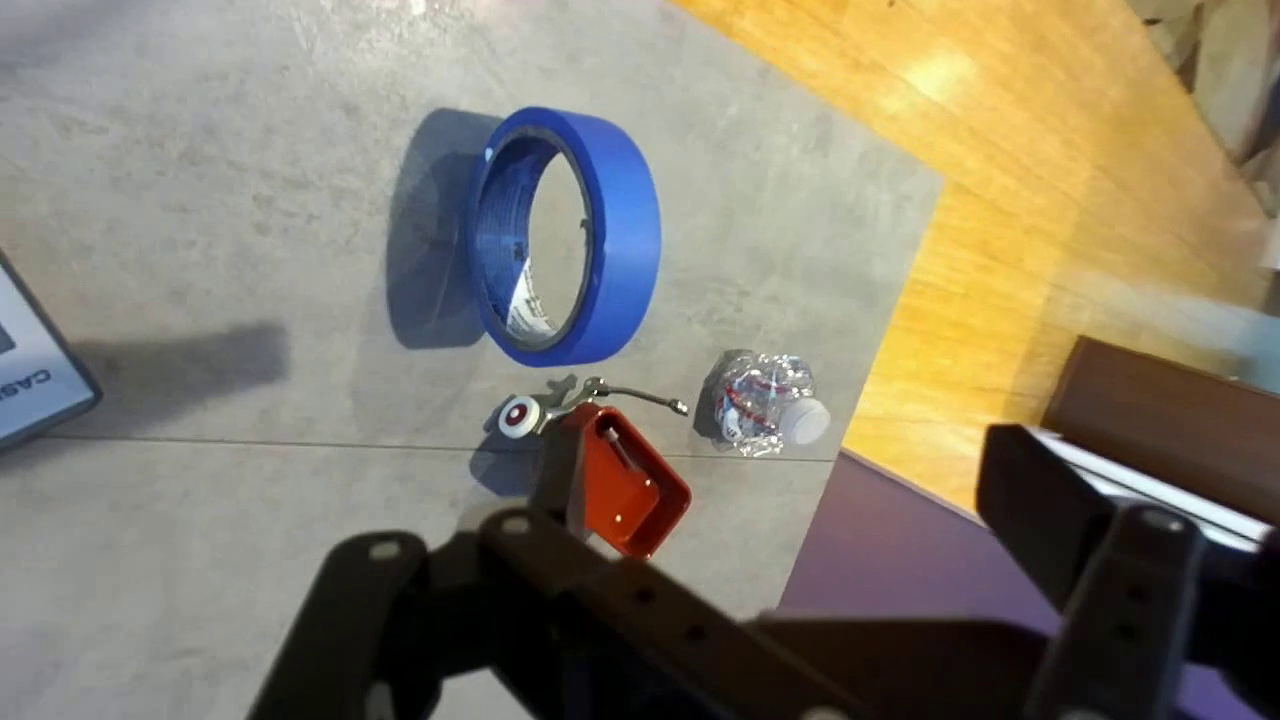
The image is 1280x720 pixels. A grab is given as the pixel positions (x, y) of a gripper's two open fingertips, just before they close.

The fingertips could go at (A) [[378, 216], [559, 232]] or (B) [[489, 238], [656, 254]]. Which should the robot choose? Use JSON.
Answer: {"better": "B", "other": "finger_hits_object"}

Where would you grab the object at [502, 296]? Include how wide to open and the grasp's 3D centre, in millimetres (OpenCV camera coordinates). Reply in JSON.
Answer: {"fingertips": [[498, 116], [652, 150]], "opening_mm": 64, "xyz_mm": [-22, -79, 253]}

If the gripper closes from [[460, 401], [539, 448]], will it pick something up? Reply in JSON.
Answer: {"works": true}

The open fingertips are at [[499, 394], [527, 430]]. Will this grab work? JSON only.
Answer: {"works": true}

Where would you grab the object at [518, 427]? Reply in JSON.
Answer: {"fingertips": [[497, 365], [542, 444]]}

